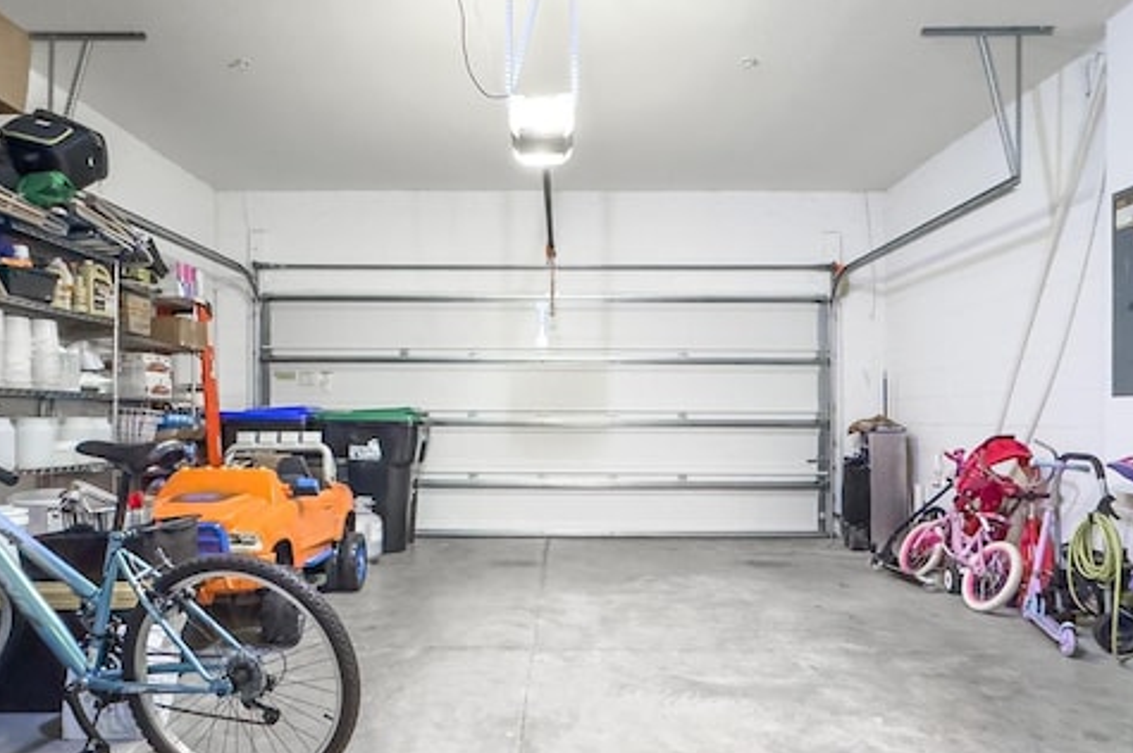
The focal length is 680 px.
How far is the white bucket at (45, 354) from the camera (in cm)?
333.4
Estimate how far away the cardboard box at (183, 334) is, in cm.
439.8
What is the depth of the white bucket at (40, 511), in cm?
278.5
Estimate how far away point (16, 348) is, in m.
3.164
